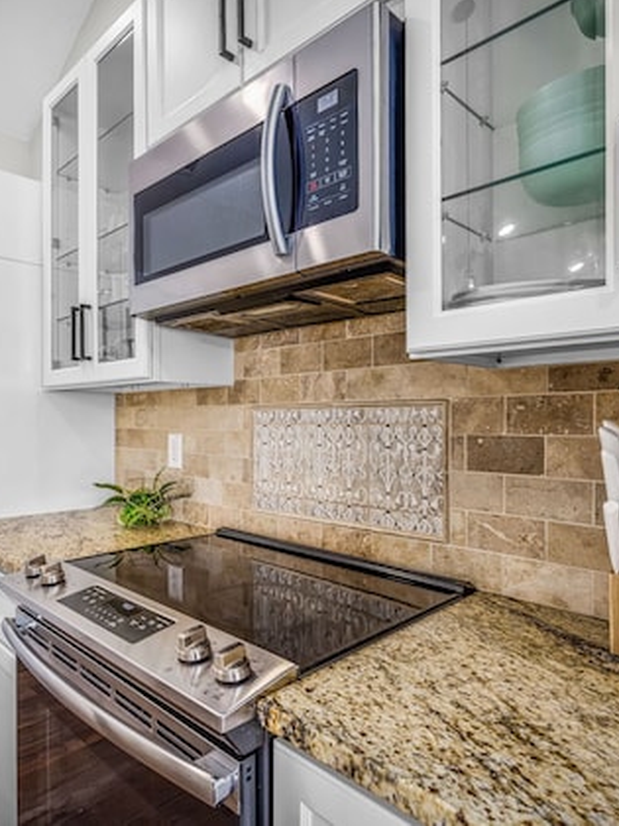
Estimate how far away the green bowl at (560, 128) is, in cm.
85.4
